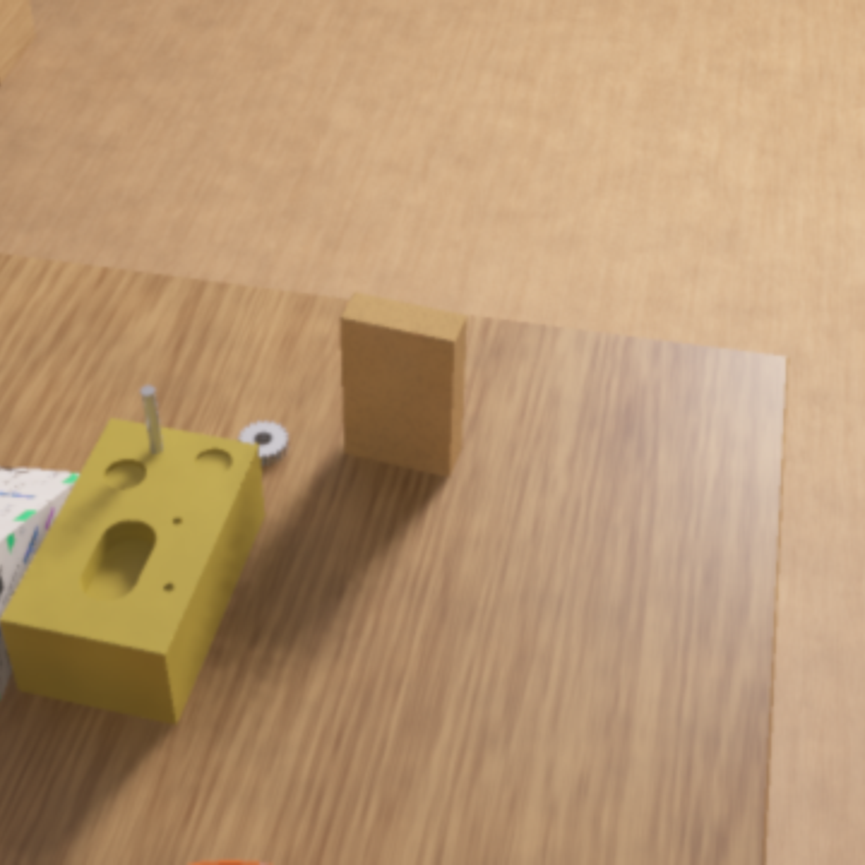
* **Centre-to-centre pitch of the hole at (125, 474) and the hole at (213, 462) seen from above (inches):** 2.0 inches
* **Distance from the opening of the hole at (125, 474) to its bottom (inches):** 0.2 inches
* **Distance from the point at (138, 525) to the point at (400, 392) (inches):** 6.9 inches
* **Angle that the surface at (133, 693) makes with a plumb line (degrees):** 0°
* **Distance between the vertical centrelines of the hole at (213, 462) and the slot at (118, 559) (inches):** 3.4 inches
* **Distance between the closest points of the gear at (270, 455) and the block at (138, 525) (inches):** 1.5 inches
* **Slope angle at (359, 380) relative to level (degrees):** 90°
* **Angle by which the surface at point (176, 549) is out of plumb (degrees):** 90°
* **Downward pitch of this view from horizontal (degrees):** 44°
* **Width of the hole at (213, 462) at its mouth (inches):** 0.9 inches
